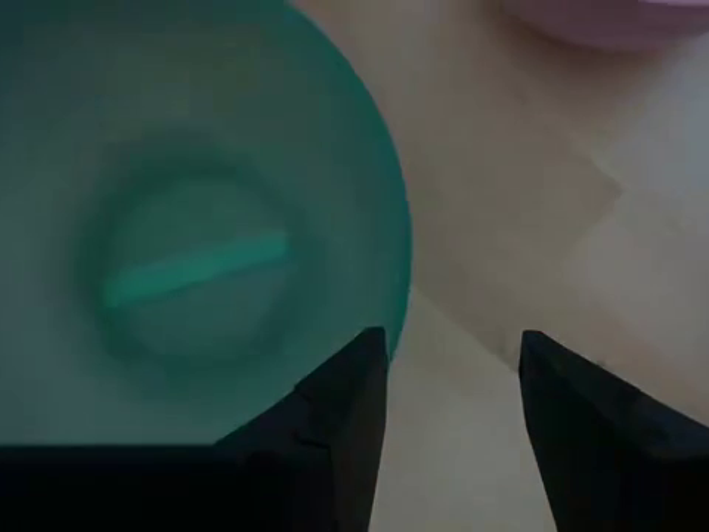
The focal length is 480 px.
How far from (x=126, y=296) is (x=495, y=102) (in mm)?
169

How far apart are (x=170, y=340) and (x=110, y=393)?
3.2 cm

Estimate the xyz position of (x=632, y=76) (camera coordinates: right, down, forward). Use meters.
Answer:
(0.115, -0.079, 0.186)

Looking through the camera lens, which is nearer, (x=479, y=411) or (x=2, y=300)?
(x=479, y=411)

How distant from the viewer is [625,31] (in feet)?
0.480

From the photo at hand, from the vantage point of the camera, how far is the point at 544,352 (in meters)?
0.087

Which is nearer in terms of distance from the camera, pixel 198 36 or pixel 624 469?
pixel 624 469

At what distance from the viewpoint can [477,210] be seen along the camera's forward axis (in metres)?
0.191

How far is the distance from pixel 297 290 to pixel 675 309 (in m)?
0.153

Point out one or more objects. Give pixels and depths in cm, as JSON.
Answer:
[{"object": "green bowl", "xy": [151, 222], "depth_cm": 20.4}]

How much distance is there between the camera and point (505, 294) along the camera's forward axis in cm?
18.8

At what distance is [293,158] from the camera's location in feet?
0.647

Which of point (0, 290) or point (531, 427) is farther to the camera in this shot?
point (0, 290)

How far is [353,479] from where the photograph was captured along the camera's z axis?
6.9 cm

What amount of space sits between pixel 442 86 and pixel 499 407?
5.21 inches

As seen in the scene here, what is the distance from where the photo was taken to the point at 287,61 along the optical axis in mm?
199

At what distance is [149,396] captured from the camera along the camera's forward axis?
0.200 metres

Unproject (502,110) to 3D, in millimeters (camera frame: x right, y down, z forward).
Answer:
(61, -64, 191)
